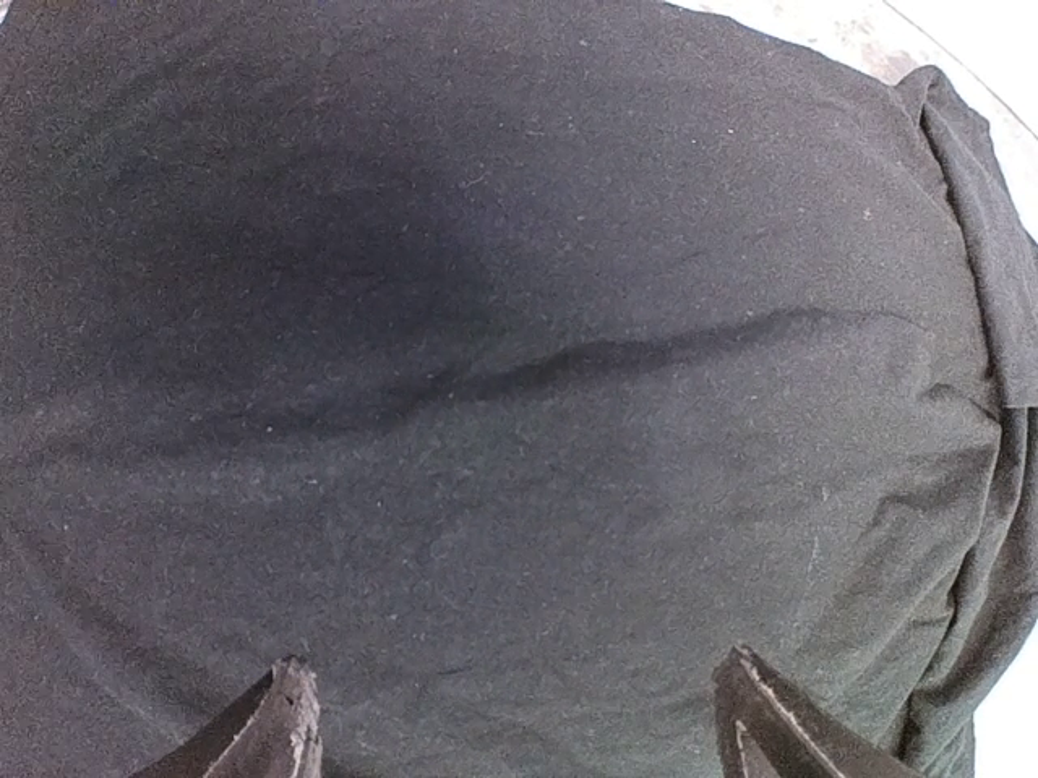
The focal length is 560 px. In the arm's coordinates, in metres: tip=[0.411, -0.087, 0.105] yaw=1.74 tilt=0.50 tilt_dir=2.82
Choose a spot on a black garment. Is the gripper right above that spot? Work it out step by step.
Black garment: pixel (503, 360)
Going straight down, the gripper lands at: (450, 558)
Error right in the picture ≈ 0.019 m
Error up in the picture ≈ 0.066 m
Picture right, in the arm's axes = (cos(yaw), sin(yaw)) = (cos(1.74), sin(1.74)) = (-0.168, 0.986)
Picture up, in the arm's axes = (-sin(yaw), cos(yaw)) = (-0.986, -0.168)
Move = error right · picture right + error up · picture up = 0.019 · (-0.168, 0.986) + 0.066 · (-0.986, -0.168) = (-0.068, 0.008) m
Target = tip + move = (0.411, -0.087) + (-0.068, 0.008) = (0.343, -0.079) m
Length of the move = √((-0.068)² + 0.008²) = 0.068 m
Lined up (within 0.02 m)? 0.068 ≥ 0.02, so no
